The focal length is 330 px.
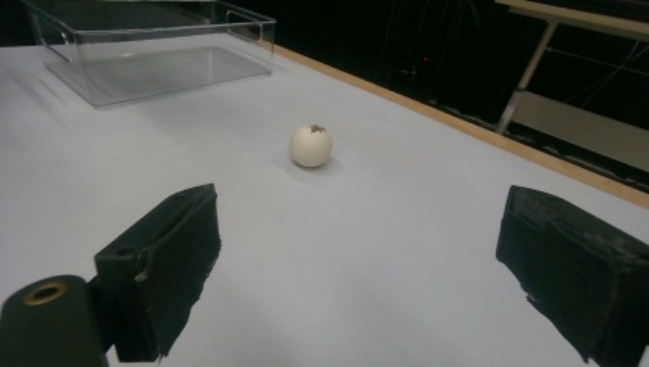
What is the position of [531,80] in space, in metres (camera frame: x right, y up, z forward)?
(0.931, 0.465, 1.471)

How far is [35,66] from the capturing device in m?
0.413

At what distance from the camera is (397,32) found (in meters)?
1.585

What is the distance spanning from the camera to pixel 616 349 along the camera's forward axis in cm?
6.2

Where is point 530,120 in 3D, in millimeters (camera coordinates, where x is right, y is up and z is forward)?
(937, 291, 1492)

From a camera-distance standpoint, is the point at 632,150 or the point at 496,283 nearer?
the point at 496,283

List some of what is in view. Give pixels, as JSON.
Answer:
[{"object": "clear plastic tray", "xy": [153, 69]}]

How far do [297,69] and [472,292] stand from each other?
43.5cm

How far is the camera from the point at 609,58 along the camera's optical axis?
1.345m

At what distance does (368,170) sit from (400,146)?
0.238 feet

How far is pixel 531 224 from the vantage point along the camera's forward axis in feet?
0.263

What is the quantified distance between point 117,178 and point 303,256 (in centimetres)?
16.8

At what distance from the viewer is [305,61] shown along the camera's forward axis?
0.581 metres

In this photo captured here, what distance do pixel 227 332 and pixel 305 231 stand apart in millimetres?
91

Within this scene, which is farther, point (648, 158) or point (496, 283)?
point (648, 158)

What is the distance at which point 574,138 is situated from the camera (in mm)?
1452

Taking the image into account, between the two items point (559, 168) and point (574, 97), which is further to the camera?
point (574, 97)

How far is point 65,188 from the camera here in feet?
0.819
